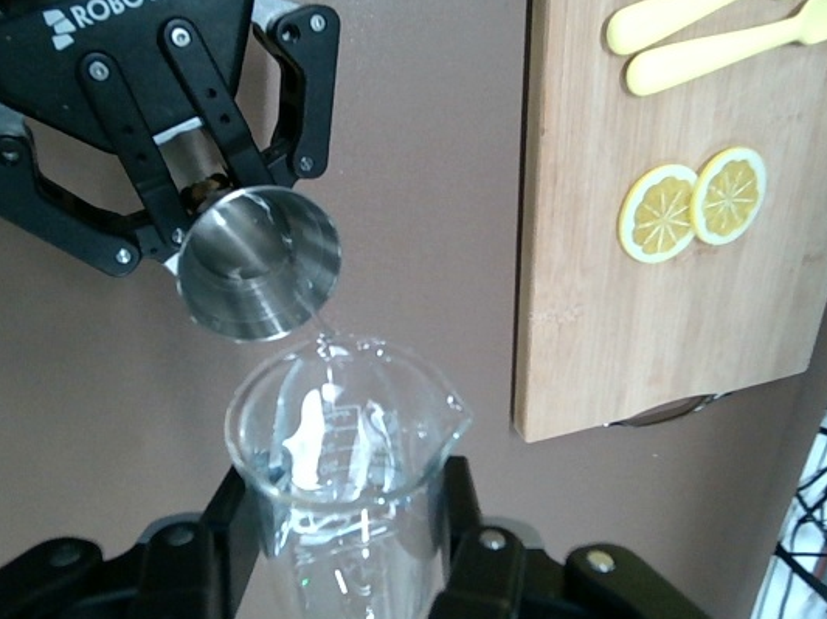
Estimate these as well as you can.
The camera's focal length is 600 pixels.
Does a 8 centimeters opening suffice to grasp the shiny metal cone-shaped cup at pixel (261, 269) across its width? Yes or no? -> Yes
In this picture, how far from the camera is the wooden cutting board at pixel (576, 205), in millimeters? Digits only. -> 325
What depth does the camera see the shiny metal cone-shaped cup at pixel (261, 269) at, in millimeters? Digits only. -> 149
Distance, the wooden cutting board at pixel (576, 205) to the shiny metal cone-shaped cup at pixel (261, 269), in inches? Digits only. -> 9
